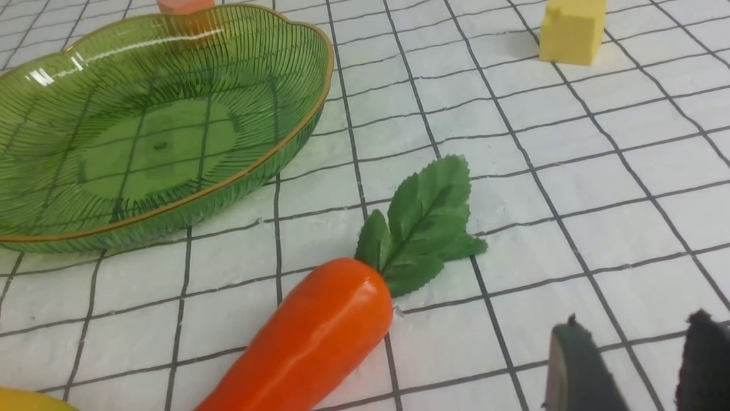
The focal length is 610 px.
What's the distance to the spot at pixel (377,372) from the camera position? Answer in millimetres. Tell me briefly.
Maybe 252 mm.
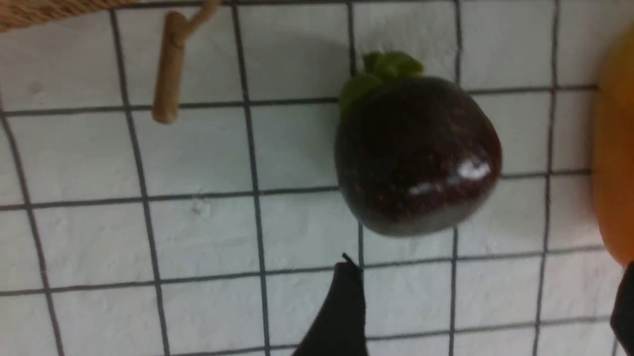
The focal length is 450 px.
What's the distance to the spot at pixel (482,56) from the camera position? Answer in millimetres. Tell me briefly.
Maybe 205 mm.
